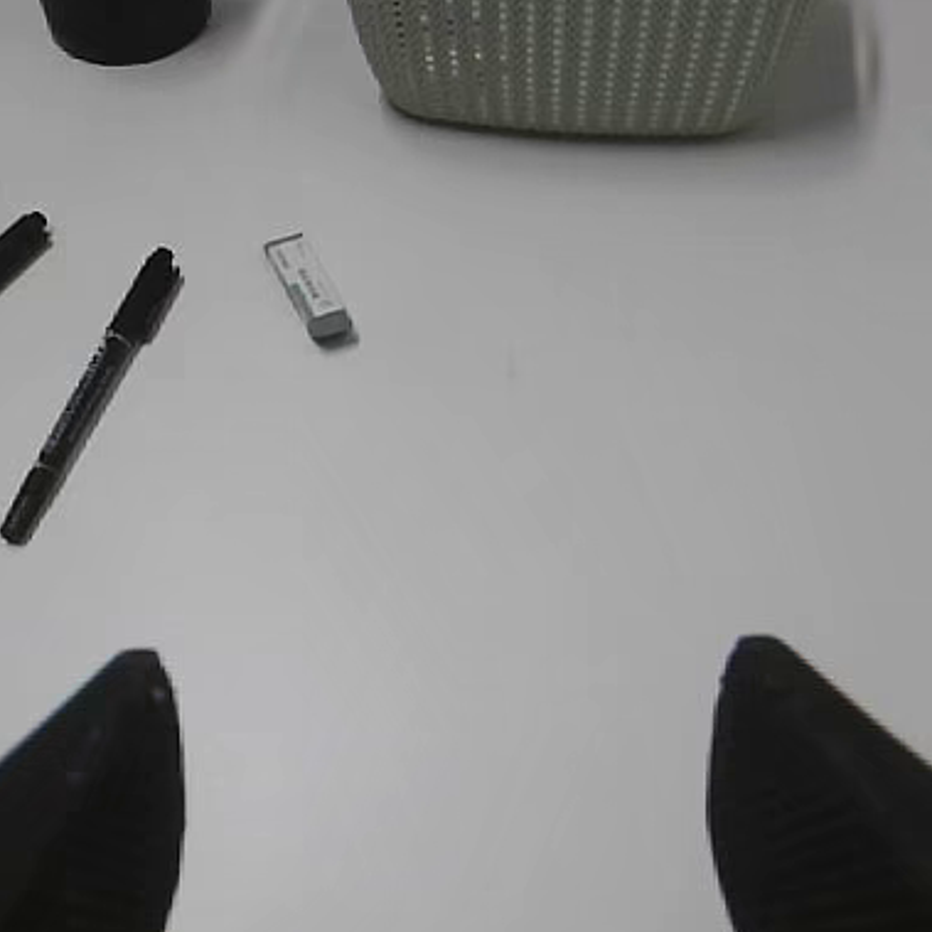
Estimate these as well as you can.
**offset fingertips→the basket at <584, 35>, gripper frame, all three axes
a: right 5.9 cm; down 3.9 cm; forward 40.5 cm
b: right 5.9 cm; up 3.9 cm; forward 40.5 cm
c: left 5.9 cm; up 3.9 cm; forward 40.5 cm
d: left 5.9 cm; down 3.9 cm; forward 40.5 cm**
b

